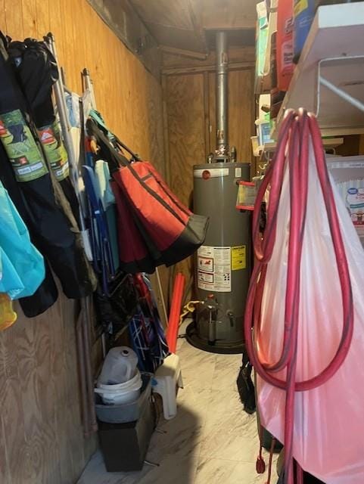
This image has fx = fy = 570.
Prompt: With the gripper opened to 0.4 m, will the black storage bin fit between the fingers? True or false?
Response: True.

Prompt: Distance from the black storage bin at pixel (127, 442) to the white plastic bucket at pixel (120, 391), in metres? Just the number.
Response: 0.24

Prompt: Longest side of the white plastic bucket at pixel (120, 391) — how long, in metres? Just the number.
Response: 0.22

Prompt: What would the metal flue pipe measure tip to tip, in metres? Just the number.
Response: 0.91

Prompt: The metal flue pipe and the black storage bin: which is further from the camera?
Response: metal flue pipe

